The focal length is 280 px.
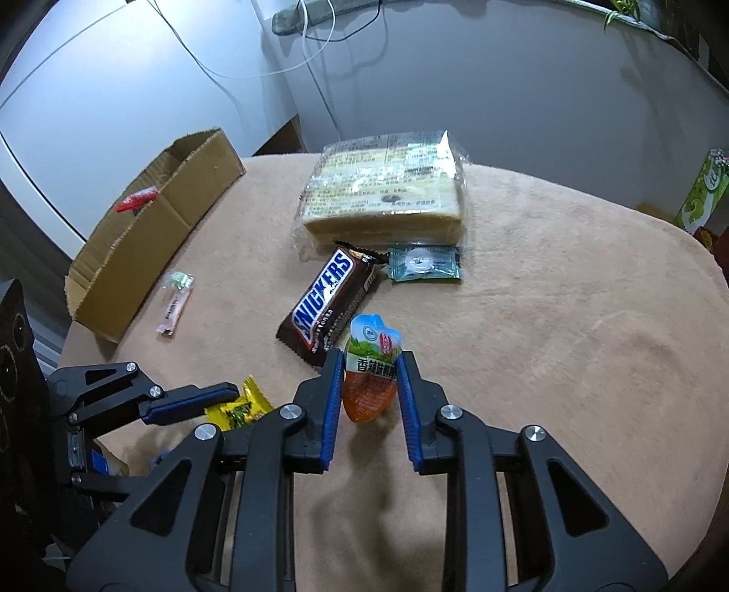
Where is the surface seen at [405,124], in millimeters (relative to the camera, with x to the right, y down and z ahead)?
(94, -398, 595)

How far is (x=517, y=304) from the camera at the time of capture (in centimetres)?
14.6

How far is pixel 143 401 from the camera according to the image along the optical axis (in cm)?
10.8

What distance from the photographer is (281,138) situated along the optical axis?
723 mm

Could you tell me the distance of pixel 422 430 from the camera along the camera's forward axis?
7.1cm

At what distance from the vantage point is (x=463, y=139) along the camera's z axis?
1.846 feet

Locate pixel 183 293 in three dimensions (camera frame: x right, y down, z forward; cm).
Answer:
(-16.0, 0.4, 20.9)

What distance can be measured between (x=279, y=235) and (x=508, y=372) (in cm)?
19.0

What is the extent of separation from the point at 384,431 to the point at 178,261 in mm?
247

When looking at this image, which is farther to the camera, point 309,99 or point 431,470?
point 309,99

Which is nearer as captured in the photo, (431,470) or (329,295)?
(431,470)

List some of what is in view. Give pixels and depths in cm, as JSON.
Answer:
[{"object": "open cardboard box", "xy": [151, 242], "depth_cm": 20.9}, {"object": "yellow candy", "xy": [242, 410], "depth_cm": 12.4}, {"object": "teal sachet", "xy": [424, 262], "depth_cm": 16.8}, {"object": "wrapped bread pack", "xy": [387, 201], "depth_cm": 16.8}]

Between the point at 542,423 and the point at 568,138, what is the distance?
2.004 ft

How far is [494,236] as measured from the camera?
0.567 feet

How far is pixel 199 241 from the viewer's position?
244 mm

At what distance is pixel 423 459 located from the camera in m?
0.06

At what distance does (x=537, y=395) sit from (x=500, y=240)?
102 millimetres

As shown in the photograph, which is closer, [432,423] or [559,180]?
[432,423]
